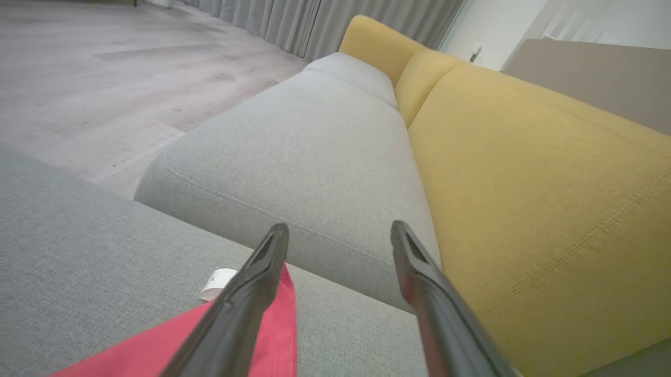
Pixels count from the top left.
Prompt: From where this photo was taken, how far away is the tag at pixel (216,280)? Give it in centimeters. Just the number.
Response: 22.9

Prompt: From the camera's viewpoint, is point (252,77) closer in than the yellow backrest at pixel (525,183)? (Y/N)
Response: N

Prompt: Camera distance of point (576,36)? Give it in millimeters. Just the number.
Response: 1122

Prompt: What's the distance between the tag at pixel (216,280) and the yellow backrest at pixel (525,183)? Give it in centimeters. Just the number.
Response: 48.0

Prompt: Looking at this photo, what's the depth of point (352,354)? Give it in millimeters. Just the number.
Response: 239

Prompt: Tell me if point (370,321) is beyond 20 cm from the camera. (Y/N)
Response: Y

